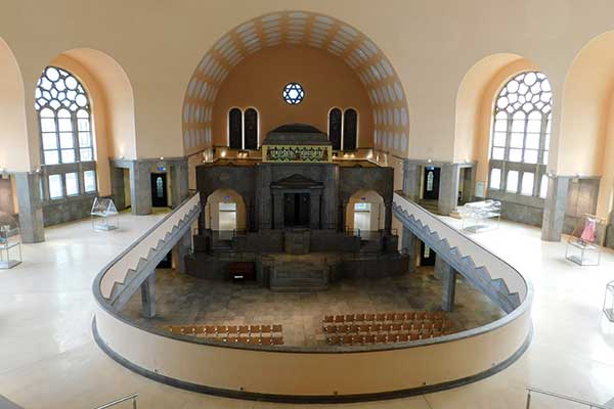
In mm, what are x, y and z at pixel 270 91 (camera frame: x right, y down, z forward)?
(-2272, -7073, 31000)

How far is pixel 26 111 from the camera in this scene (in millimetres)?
16703

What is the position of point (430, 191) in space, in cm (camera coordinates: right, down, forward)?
(671, -70, 2697)

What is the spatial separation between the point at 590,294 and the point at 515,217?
8874mm

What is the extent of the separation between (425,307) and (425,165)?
21.4 ft

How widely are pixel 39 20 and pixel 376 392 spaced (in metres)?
16.2

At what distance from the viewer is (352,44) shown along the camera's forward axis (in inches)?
992

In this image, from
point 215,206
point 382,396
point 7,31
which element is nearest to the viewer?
point 382,396

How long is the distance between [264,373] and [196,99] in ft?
63.0

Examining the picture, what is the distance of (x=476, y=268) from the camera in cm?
1521

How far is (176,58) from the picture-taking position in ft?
70.5

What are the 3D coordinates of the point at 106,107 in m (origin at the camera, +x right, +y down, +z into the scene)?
(-8.94, -4.32, 22.16)

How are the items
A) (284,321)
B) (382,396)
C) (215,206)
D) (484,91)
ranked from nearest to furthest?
1. (382,396)
2. (284,321)
3. (484,91)
4. (215,206)

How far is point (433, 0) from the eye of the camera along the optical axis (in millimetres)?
20875

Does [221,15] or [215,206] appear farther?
[215,206]

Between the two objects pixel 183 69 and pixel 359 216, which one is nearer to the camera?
pixel 183 69

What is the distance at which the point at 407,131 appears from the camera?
75.2ft

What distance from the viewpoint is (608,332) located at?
37.6 feet

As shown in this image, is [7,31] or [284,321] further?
[284,321]

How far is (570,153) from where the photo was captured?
18531mm

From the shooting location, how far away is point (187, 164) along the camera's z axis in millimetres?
23438

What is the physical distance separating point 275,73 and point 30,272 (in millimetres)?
20169

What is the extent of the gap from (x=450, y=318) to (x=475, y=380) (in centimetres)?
1033
